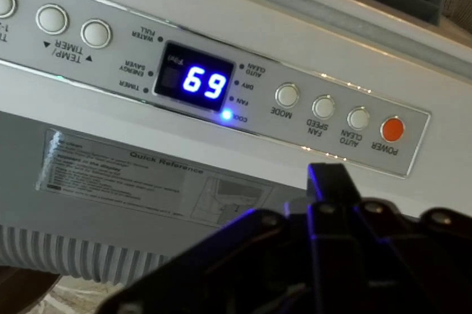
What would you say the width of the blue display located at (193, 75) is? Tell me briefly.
I'd put it at 40 mm.

